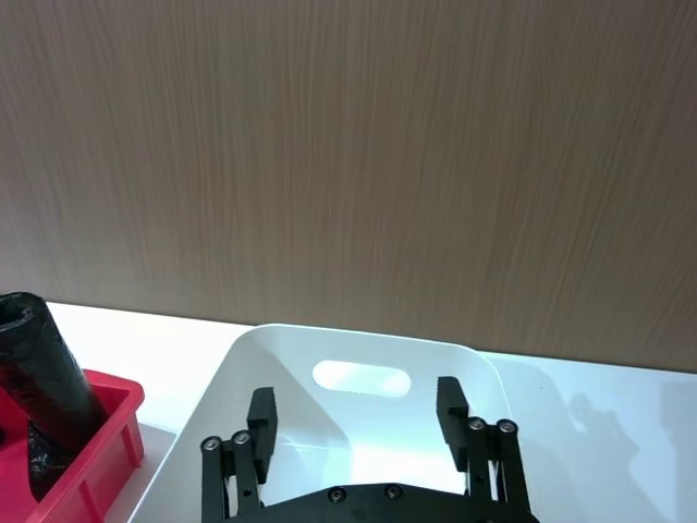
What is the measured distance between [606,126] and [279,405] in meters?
0.373

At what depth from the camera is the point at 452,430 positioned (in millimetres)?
143

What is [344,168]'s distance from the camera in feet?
1.379

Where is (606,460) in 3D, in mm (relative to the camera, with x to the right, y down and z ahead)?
(234, 179, 382)

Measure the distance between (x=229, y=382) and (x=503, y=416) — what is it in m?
0.188

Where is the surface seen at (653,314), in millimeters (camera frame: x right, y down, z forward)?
(327, 56, 451)

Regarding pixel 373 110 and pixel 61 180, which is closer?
pixel 373 110

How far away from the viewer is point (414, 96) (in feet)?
1.254

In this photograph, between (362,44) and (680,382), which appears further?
(680,382)

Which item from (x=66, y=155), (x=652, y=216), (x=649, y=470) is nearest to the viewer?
(x=649, y=470)

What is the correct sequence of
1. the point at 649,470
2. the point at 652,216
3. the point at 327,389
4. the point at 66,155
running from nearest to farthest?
the point at 327,389
the point at 649,470
the point at 652,216
the point at 66,155

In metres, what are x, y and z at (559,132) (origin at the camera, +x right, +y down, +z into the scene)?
(0.190, -0.116, 0.381)

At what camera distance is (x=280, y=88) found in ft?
1.287

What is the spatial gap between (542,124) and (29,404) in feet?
1.465

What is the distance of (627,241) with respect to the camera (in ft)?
1.375

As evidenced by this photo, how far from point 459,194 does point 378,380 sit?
0.647 ft

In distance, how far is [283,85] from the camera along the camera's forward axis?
0.390 m

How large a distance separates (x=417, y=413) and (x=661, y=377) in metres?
0.318

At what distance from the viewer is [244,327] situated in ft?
1.700

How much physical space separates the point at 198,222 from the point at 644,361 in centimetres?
52.1

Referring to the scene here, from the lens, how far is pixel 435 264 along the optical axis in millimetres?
457

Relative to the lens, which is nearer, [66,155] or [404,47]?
[404,47]

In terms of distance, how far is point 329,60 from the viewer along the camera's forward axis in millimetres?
376
